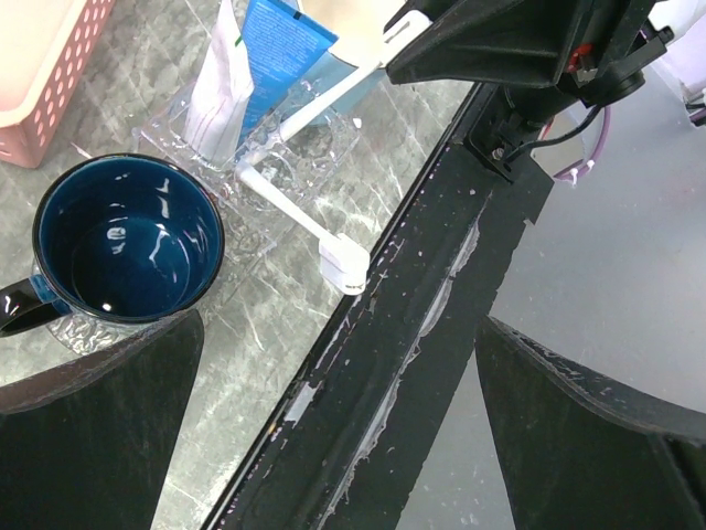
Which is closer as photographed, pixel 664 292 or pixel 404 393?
pixel 404 393

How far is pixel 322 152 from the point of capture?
0.402 metres

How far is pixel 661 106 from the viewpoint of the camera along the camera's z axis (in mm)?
649

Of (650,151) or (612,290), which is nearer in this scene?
(612,290)

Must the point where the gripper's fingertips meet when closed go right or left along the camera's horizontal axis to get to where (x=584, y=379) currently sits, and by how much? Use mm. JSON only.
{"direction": "right", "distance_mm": 50}

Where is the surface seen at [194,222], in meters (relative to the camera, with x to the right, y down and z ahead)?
(-0.092, -0.025, 0.278)

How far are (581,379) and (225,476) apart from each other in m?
0.284

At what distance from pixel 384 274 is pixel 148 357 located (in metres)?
0.298

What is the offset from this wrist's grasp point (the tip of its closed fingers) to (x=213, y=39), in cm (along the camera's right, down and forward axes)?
(-5.9, -12.3, 7.1)

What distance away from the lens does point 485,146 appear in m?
0.473

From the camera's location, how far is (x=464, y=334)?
1.373 feet

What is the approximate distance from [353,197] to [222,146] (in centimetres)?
16.9

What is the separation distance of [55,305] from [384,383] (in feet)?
0.765

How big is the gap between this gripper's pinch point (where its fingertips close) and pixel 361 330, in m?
0.233

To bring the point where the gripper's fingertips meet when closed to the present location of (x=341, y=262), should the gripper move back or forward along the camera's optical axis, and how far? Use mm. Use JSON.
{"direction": "forward", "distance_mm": 76}

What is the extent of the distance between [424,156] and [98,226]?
28.4 centimetres

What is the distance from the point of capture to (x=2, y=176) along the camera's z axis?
299 mm

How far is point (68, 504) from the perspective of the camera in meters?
0.082

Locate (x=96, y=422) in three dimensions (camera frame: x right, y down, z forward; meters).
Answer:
(-0.049, 0.030, 0.091)

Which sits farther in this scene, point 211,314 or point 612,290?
point 612,290

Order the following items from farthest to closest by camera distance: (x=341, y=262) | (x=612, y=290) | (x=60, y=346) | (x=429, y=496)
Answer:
(x=612, y=290) > (x=429, y=496) > (x=60, y=346) > (x=341, y=262)

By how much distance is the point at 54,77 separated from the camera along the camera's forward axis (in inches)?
10.37

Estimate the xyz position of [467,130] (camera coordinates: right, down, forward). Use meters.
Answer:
(0.114, -0.134, 0.476)

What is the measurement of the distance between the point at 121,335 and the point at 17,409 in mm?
252

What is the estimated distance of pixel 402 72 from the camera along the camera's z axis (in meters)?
0.233

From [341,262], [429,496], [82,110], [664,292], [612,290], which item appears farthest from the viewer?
[664,292]

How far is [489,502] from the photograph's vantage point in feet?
1.284
